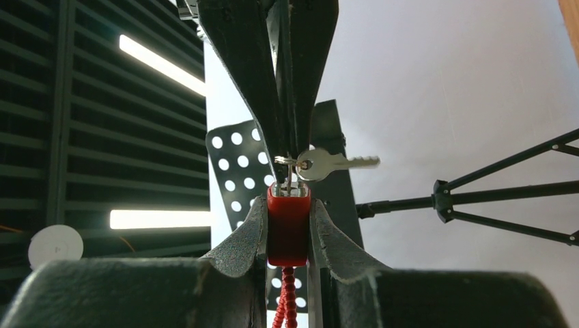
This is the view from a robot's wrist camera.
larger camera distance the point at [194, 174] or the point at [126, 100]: the point at [194, 174]
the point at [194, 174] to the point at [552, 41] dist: 2.27m
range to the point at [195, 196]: 2.39m
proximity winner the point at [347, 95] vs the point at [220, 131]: the point at [220, 131]
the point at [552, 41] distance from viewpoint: 0.62m
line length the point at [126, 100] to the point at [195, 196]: 0.87m
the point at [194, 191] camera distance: 2.38m
